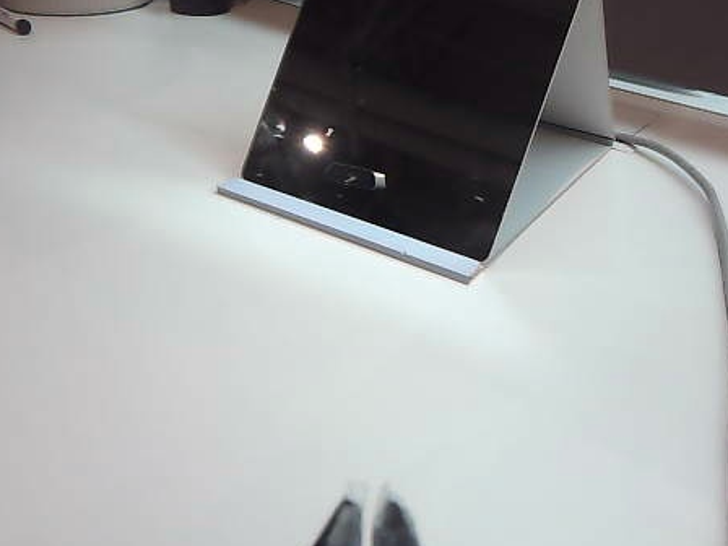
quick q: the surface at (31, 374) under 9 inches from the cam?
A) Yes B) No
B

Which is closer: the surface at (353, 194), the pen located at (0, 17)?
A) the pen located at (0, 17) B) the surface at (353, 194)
B

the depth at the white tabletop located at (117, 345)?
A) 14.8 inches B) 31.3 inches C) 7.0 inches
A

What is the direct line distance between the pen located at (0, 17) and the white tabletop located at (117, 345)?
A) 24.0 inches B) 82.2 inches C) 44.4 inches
A

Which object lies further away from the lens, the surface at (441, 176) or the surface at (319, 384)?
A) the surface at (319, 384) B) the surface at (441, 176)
B

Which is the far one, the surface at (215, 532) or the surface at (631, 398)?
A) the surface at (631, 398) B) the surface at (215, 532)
A

